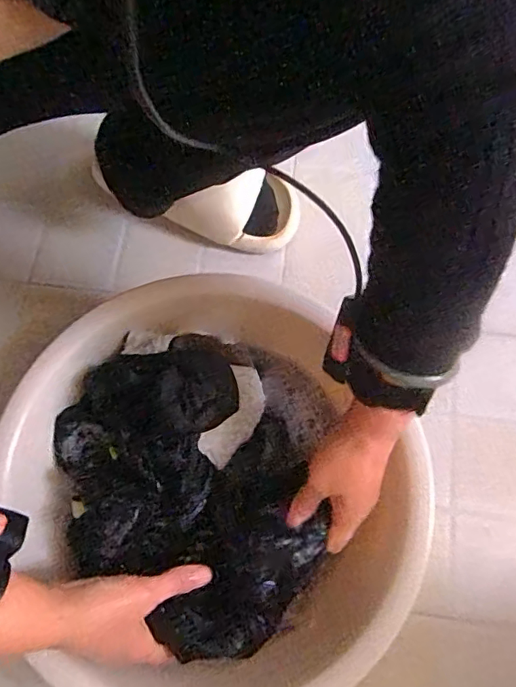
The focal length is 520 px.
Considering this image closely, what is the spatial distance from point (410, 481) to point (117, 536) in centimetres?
25.8

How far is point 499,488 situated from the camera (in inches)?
21.89

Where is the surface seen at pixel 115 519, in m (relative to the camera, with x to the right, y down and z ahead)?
(-0.127, 0.157, 0.464)

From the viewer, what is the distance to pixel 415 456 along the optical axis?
0.45 m

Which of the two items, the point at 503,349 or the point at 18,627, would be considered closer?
the point at 18,627

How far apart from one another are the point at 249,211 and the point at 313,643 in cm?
43.7

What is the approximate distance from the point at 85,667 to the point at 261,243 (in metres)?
0.45

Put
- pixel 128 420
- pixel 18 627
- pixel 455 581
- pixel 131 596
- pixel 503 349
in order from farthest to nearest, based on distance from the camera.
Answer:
pixel 503 349 > pixel 455 581 > pixel 128 420 > pixel 131 596 > pixel 18 627

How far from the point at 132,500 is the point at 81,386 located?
11.9 cm

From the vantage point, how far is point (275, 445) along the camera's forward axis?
519 mm

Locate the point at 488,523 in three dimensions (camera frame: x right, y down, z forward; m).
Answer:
(0.241, 0.189, 0.545)

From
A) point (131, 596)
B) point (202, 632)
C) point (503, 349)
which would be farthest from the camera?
point (503, 349)

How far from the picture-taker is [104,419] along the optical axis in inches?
19.30

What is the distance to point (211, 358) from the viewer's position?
1.557 ft

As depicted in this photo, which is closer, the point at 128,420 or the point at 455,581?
the point at 128,420

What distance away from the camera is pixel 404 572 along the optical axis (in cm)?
42.3

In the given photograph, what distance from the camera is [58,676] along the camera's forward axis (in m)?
0.40

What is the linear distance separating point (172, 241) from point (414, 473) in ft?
1.28

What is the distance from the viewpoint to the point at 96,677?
0.40 m

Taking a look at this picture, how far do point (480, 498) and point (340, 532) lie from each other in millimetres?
213

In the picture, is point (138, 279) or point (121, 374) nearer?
point (121, 374)

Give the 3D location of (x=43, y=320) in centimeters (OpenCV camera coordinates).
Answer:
(-26.0, -2.8, 63.2)

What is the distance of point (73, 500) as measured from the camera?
0.50 metres
